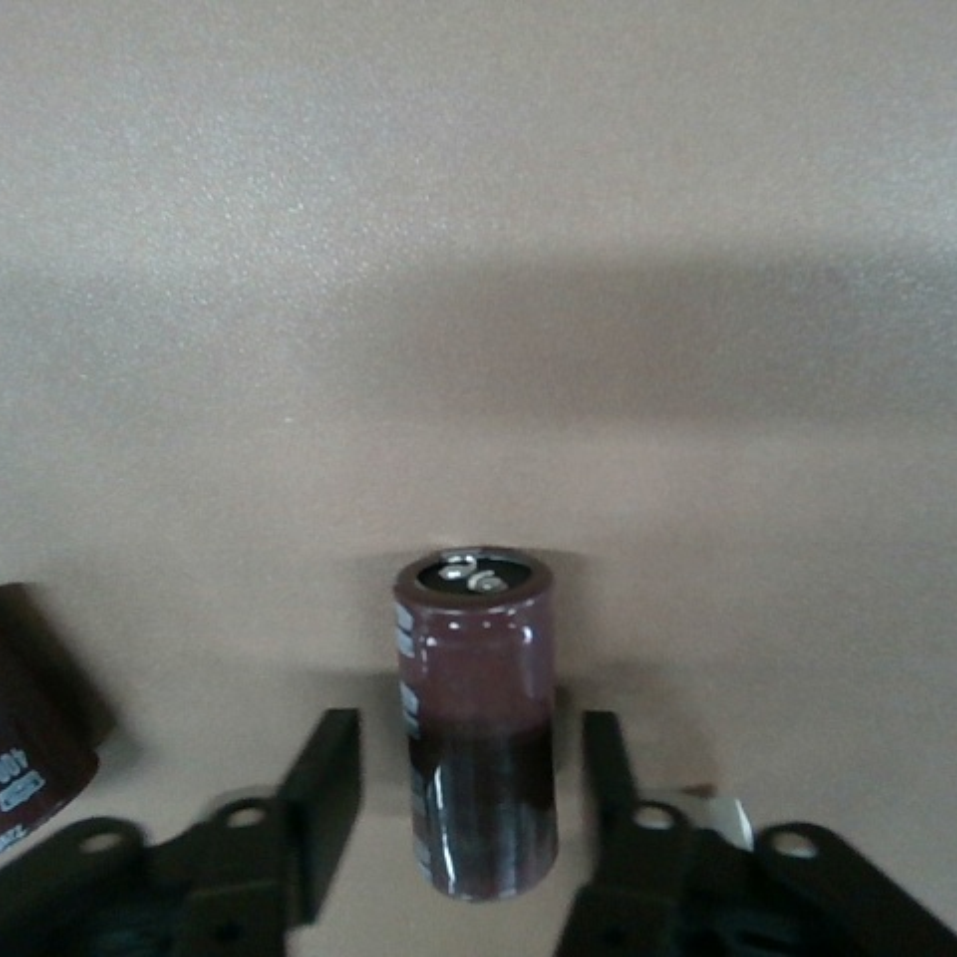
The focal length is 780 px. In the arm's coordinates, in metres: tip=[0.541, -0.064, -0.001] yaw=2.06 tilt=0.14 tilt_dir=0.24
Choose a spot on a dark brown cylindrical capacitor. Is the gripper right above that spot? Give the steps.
Dark brown cylindrical capacitor: pixel (473, 607)
Where the gripper would land: (468, 779)
Gap right in the image ≈ 0.004 m
Gap up in the image ≈ 0.049 m
Image right, in the arm's axes = (cos(yaw), sin(yaw)) = (cos(2.06), sin(2.06)) = (-0.470, 0.883)
Image up, in the arm's axes = (-sin(yaw), cos(yaw)) = (-0.883, -0.470)
Move = gap right × image right + gap up × image up = 0.004 × (-0.470, 0.883) + 0.049 × (-0.883, -0.470) = (-0.045, -0.019) m
Goal = tip + move = (0.541, -0.064) + (-0.045, -0.019) = (0.496, -0.083) m
Length of the move = √((-0.045)² + (-0.019)²) = 0.049 m
Lined up (within 0.02 m)? 0.049 ≥ 0.02, so no
